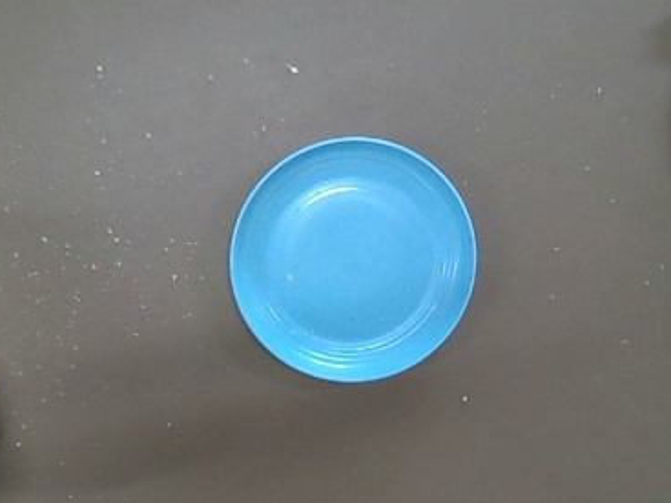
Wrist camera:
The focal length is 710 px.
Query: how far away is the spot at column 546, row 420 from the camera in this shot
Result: 0.626 metres
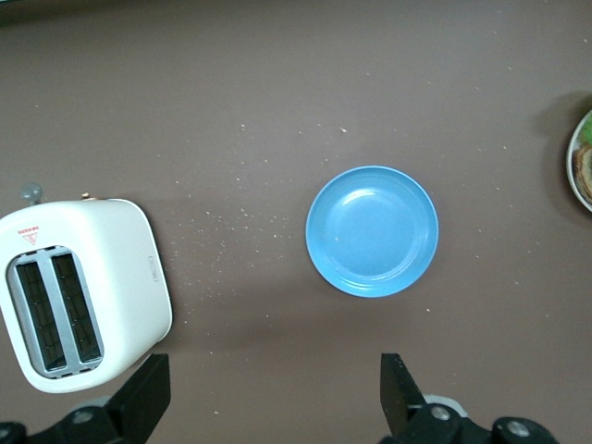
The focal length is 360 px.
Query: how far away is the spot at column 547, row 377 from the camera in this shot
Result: 0.573 metres
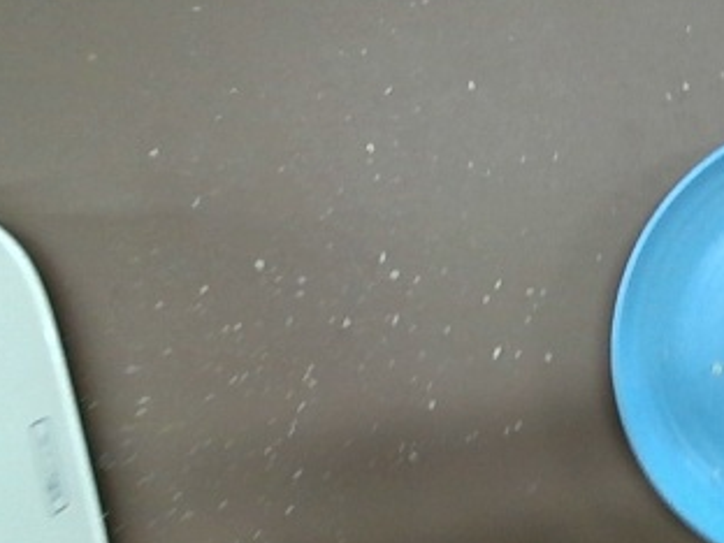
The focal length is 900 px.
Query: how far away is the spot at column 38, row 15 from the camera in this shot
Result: 0.420 metres
